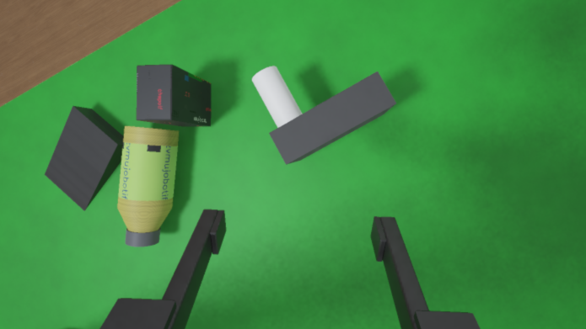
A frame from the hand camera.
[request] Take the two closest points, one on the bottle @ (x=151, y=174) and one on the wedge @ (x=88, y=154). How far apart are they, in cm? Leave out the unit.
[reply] 1.1
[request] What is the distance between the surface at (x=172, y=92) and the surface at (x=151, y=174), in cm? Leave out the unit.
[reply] 8.4
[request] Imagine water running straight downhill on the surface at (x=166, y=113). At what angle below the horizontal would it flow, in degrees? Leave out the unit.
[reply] 2
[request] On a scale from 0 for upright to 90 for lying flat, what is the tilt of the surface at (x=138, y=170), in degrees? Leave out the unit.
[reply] 78
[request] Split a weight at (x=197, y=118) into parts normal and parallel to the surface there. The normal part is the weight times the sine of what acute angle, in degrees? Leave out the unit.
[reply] 0
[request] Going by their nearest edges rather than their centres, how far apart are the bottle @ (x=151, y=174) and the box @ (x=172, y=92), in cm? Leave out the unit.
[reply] 0.5
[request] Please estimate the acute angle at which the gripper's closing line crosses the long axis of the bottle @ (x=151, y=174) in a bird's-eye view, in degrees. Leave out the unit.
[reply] 87
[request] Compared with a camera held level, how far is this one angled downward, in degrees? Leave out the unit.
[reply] 80
